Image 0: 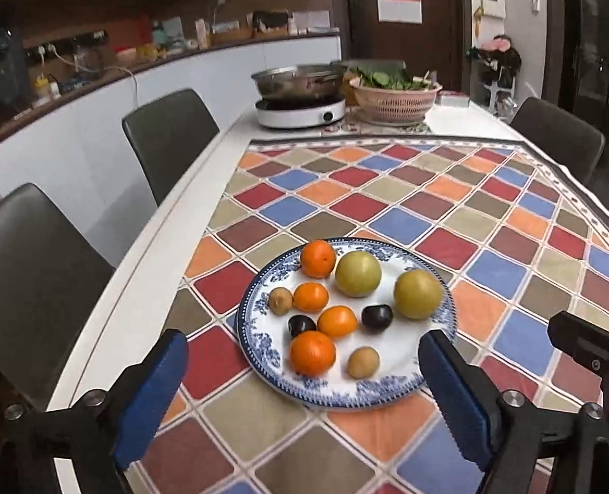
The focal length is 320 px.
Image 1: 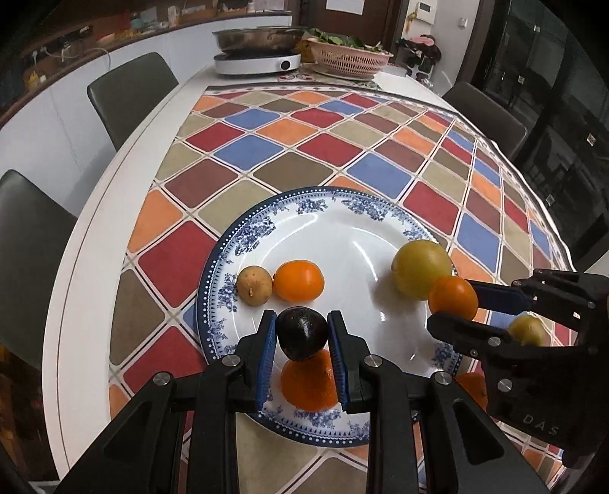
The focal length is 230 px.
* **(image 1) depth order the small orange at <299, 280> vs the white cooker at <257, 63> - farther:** the white cooker
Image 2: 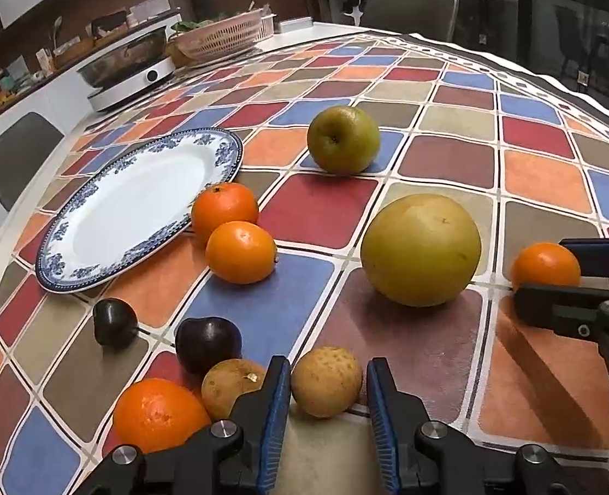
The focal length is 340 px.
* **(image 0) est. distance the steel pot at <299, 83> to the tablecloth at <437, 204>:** 468 mm
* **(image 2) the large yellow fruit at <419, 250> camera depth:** 116 mm
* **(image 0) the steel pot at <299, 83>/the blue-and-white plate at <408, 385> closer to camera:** the blue-and-white plate
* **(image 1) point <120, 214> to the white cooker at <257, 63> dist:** 483 mm
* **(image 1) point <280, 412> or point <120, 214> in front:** point <280, 412>
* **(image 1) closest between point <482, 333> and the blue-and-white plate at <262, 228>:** point <482, 333>
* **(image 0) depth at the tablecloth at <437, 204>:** 465 mm
